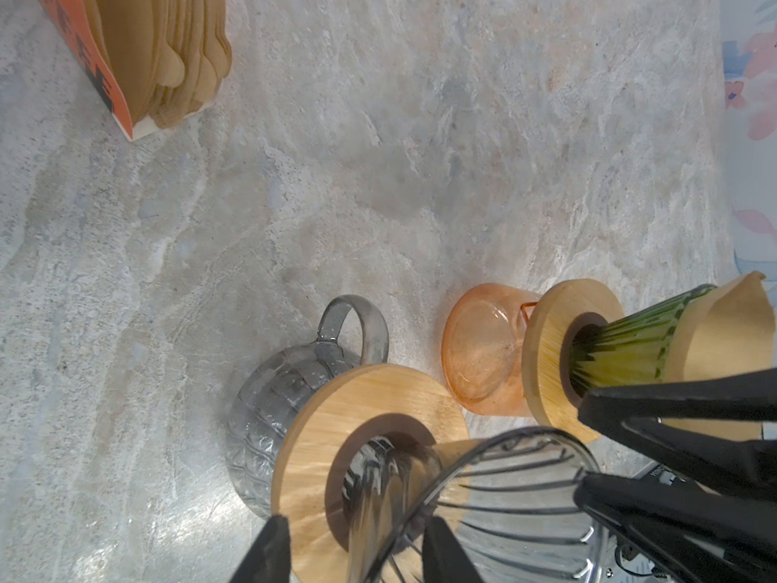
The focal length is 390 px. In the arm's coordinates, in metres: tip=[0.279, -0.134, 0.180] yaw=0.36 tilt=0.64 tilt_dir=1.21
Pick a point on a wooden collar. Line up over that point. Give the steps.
Wooden collar: at (330, 415)
Spot straight below the gripper: (278, 448)
Error right in the image ≈ 0.020 m
Error up in the image ≈ 0.011 m
Image right, in the arm's axes = (cos(yaw), sin(yaw)) = (cos(0.36), sin(0.36)) = (0.936, 0.352)
Image up, in the arm's axes = (-sin(yaw), cos(yaw)) = (-0.352, 0.936)
Move = error right × image right + error up × image up = 0.020 × (0.936, 0.352) + 0.011 × (-0.352, 0.936) = (0.015, 0.017) m
New position = tip + move = (0.279, -0.134) + (0.015, 0.017) = (0.294, -0.117) m
Length of the move = √(0.015² + 0.017²) = 0.023 m
Lined up to begin with (within 0.02 m)? 0.023 ≥ 0.02, so no
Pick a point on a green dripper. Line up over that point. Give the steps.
Green dripper: at (620, 342)
Spot straight below the gripper: (278, 448)
Error right in the image ≈ 0.184 m
Error up in the image ≈ 0.034 m
Image right, in the arm's axes = (cos(yaw), sin(yaw)) = (cos(0.36), sin(0.36)) = (0.936, 0.352)
Image up, in the arm's axes = (-sin(yaw), cos(yaw)) = (-0.352, 0.936)
Move = error right × image right + error up × image up = 0.184 × (0.936, 0.352) + 0.034 × (-0.352, 0.936) = (0.160, 0.097) m
New position = tip + move = (0.279, -0.134) + (0.160, 0.097) = (0.439, -0.037) m
Length of the move = √(0.160² + 0.097²) = 0.187 m
Lined up to begin with (within 0.02 m)? 0.187 ≥ 0.02, so no
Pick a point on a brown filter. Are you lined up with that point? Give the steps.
Brown filter: at (727, 329)
Spot straight below the gripper: (278, 448)
Error right in the image ≈ 0.207 m
Error up in the image ≈ 0.043 m
Image right, in the arm's axes = (cos(yaw), sin(yaw)) = (cos(0.36), sin(0.36)) = (0.936, 0.352)
Image up, in the arm's axes = (-sin(yaw), cos(yaw)) = (-0.352, 0.936)
Move = error right × image right + error up × image up = 0.207 × (0.936, 0.352) + 0.043 × (-0.352, 0.936) = (0.179, 0.113) m
New position = tip + move = (0.279, -0.134) + (0.179, 0.113) = (0.458, -0.021) m
Length of the move = √(0.179² + 0.113²) = 0.212 m
Lined up (within 0.02 m)? 0.212 ≥ 0.02, so no
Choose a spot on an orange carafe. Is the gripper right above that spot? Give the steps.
Orange carafe: at (480, 348)
Spot straight below the gripper: (278, 448)
Error right in the image ≈ 0.185 m
Error up in the image ≈ 0.023 m
Image right, in the arm's axes = (cos(yaw), sin(yaw)) = (cos(0.36), sin(0.36)) = (0.936, 0.352)
Image up, in the arm's axes = (-sin(yaw), cos(yaw)) = (-0.352, 0.936)
Move = error right × image right + error up × image up = 0.185 × (0.936, 0.352) + 0.023 × (-0.352, 0.936) = (0.165, 0.087) m
New position = tip + move = (0.279, -0.134) + (0.165, 0.087) = (0.444, -0.047) m
Length of the move = √(0.165² + 0.087²) = 0.187 m
Lined up (within 0.02 m)? 0.187 ≥ 0.02, so no
